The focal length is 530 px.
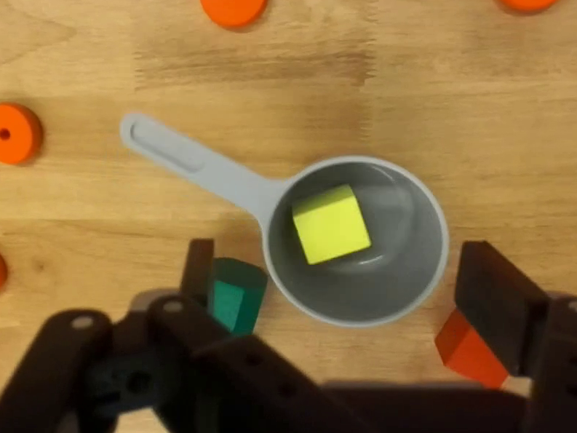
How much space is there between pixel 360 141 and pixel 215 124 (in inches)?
3.25

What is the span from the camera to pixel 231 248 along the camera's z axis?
0.324m

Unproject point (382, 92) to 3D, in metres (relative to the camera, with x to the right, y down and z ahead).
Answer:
(0.050, -0.067, 0.295)

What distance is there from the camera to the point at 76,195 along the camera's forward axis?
320 mm

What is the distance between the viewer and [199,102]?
11.86 inches

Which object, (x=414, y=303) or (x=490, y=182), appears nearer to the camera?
(x=414, y=303)

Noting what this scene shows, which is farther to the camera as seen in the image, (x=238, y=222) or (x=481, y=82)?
(x=238, y=222)

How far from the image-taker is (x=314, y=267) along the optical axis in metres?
0.317

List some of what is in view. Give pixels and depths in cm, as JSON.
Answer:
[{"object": "yellow-green cube", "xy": [333, 229], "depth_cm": 28.4}]

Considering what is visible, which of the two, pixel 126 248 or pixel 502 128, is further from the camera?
pixel 126 248

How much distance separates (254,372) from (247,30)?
9.34 inches

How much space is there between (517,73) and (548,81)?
1.6 cm

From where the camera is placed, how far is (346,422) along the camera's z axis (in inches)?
3.06

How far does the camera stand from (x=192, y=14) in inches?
11.36

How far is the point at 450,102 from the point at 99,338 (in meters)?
0.243

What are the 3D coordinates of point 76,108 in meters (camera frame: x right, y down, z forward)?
(-0.126, -0.064, 0.305)

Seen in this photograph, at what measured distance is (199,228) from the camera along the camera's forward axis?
32.2 cm

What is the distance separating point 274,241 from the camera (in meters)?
0.274
